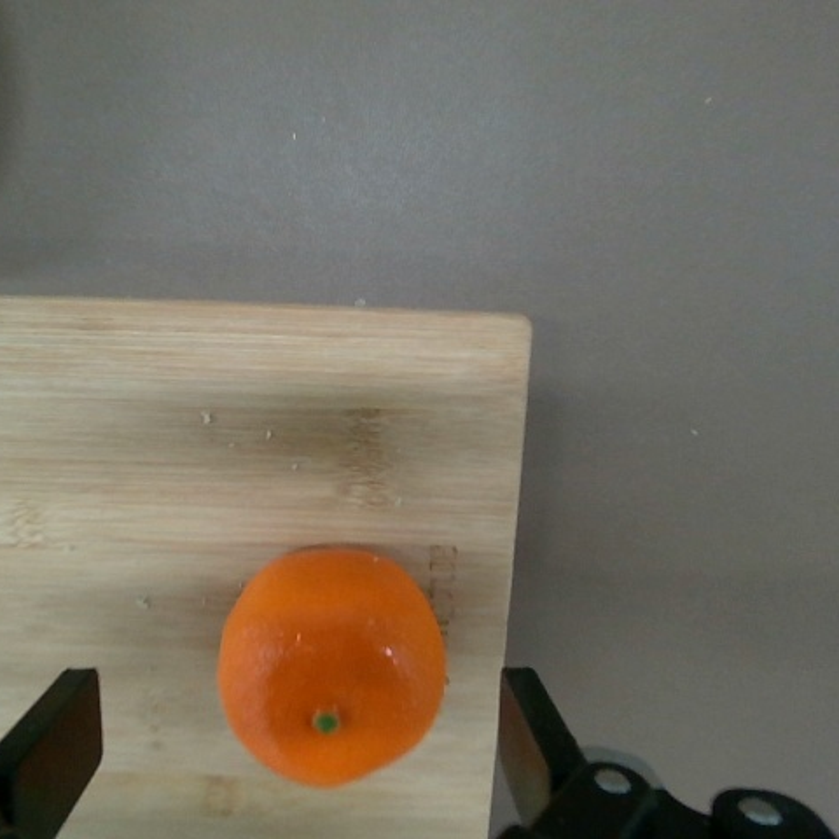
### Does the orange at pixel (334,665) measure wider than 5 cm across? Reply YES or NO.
YES

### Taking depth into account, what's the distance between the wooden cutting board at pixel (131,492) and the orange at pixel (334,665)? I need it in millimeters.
99 mm

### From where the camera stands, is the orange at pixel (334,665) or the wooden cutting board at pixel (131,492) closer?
the orange

